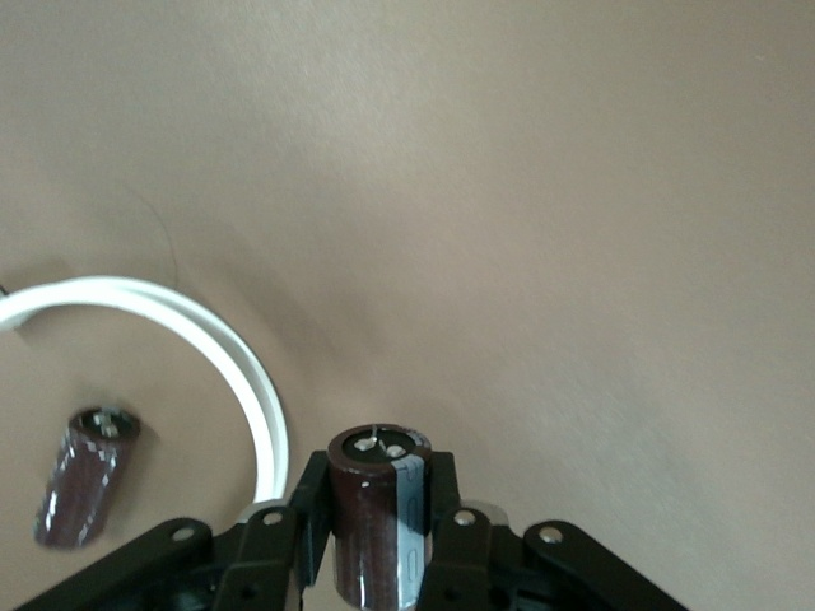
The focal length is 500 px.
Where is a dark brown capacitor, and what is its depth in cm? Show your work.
Position in the image: (99, 435)
Endpoints: (61, 546), (111, 407)
Size in the image = √((111 − 61)² + (546 − 407)²) = 148 px
Real size ≈ 6.7 cm
Depth = focal length × real size / size in the image = 500 × 6.7 / 148 = 22.6 cm
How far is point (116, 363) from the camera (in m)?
0.238
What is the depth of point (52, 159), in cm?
22.2
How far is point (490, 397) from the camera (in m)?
0.236
